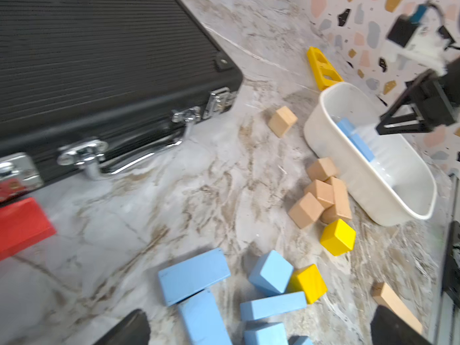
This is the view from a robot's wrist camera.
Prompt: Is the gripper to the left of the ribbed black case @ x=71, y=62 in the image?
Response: Nope

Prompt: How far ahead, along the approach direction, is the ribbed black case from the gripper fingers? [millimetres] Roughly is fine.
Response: 148 millimeters

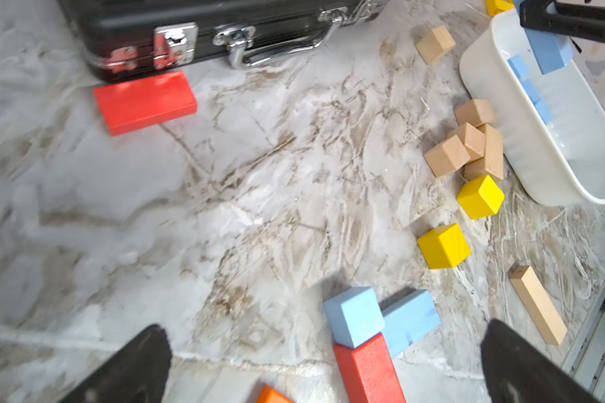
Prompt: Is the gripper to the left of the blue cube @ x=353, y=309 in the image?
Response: Yep

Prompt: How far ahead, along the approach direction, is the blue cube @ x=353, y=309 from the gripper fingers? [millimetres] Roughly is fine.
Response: 94 millimeters

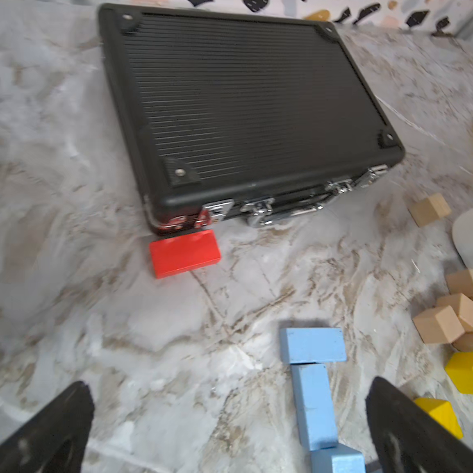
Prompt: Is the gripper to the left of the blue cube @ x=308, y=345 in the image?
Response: Yep

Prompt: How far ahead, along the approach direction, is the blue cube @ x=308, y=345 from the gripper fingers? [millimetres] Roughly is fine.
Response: 122 millimeters

